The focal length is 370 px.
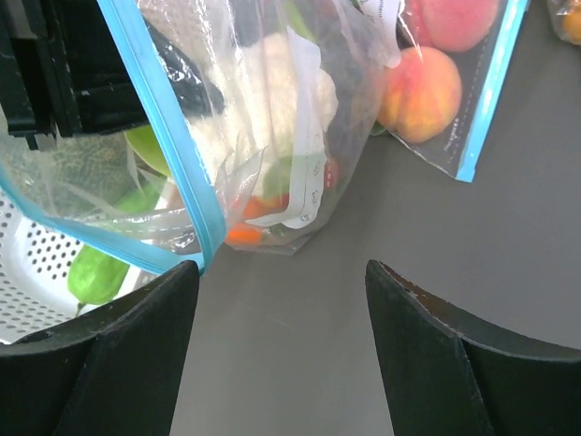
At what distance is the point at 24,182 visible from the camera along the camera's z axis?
17.3 centimetres

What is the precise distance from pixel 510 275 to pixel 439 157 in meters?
0.114

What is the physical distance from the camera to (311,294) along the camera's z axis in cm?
32.9

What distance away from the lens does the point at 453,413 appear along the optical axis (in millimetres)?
71

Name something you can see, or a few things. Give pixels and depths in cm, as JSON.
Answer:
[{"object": "white basket", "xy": [29, 262], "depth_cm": 39.2}]

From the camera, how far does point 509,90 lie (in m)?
0.330

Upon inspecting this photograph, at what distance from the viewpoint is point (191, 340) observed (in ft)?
1.126

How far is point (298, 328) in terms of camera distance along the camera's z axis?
0.325 m

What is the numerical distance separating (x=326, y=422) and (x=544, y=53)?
1.249ft

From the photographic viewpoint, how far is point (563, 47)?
0.329 metres

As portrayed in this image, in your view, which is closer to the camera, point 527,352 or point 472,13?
point 527,352

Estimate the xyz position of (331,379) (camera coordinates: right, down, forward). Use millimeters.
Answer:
(35, 138, 311)

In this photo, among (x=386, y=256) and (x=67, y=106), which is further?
(x=386, y=256)

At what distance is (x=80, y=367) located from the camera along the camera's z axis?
6.4cm

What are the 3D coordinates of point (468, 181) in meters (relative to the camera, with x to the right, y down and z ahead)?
(0.155, -0.032, 0.318)

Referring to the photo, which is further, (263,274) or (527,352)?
(263,274)

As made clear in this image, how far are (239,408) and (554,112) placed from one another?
0.381 metres

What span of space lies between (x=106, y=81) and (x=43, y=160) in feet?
0.165
